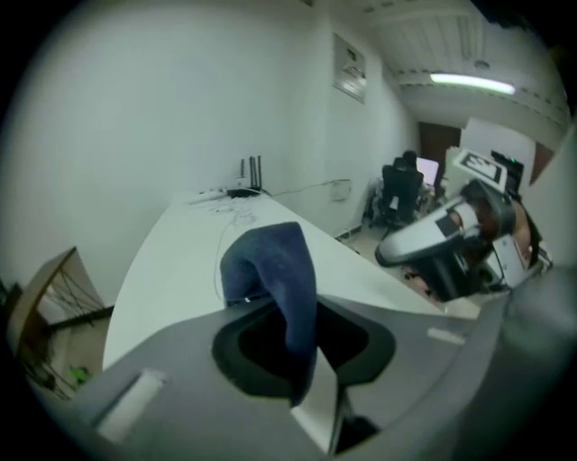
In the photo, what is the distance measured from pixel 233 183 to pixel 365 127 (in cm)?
141.3

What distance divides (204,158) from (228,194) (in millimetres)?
329

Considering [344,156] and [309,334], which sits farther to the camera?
[344,156]

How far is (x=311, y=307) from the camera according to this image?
8.2cm

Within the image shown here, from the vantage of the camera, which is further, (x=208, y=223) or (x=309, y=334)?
(x=208, y=223)

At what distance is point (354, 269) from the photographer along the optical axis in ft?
0.954

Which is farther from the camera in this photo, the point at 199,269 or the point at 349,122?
the point at 349,122

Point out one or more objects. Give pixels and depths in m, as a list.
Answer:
- cloth (270, 266): 0.081 m

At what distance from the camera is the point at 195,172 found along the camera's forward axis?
76.2 centimetres

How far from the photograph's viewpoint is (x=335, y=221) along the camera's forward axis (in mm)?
1430

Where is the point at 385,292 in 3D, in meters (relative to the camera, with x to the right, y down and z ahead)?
(0.187, 0.128, 0.230)

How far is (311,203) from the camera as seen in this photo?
1224 millimetres

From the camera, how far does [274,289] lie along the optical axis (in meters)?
0.079

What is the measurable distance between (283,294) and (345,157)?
137.8 centimetres

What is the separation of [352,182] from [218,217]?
52.03 inches

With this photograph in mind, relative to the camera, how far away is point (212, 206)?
2.097ft

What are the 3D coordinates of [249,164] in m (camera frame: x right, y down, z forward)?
(-0.331, -0.493, 0.943)

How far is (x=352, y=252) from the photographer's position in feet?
1.125
